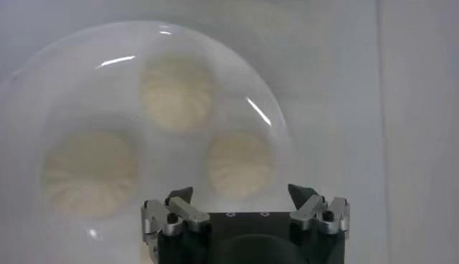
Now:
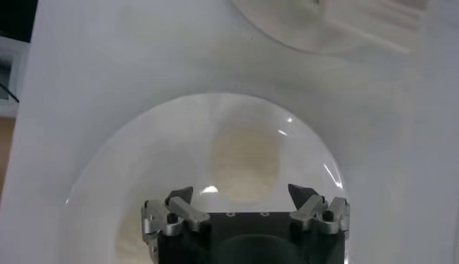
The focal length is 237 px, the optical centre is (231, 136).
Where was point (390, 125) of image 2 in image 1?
[315, 59]
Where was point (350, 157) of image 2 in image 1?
[283, 89]
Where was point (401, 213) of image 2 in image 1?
[337, 138]
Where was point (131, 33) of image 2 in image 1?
out of view
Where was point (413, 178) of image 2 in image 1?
[342, 106]
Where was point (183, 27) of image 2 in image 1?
out of view
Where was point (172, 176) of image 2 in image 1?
[103, 112]
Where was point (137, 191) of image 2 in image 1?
[63, 129]
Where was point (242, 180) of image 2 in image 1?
[179, 113]
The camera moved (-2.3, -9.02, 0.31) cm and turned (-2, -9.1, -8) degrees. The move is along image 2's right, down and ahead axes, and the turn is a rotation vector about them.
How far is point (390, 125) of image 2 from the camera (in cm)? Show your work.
Same point in image 1: (315, 59)
Lens distortion: small
Corrected for the turn = (315, 59) rotated by (2, 9.1, 8) degrees = (373, 60)
Parallax in y = 60 - 125 = -65 px
Pixels from centre = 60 - 136 = -76 px
Depth = (focal length * move down - pixels from centre * move ahead) / parallax = (237 * (-9.02) - (-76) * 0.31) / (-65) = (-2137.74 - (-23.56)) / (-65) = -2114.18 / (-65) = 32.5 cm
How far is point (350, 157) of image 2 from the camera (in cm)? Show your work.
Same point in image 1: (283, 89)
Lens distortion: small
Corrected for the turn = (283, 89) rotated by (2, 9.1, 8) degrees = (332, 89)
Parallax in y = 89 - 157 = -68 px
Pixels from centre = 89 - 136 = -47 px
Depth = (focal length * move down - pixels from centre * move ahead) / parallax = (237 * (-9.02) - (-47) * 0.31) / (-68) = (-2137.74 - (-14.57)) / (-68) = -2123.17 / (-68) = 31.2 cm
